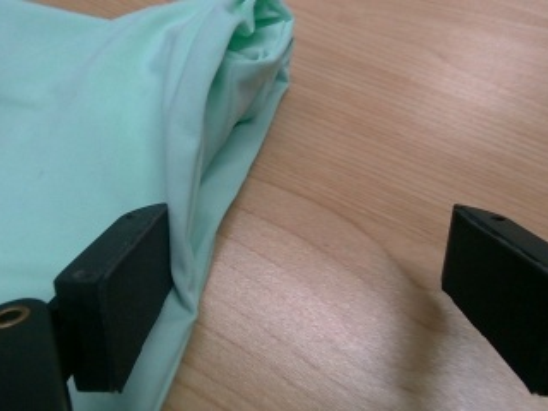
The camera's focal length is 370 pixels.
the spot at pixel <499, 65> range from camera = 162 mm
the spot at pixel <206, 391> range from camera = 94 mm
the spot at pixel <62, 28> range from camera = 163 mm
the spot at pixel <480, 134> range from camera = 141 mm
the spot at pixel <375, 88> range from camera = 153 mm
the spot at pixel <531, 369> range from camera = 67 mm
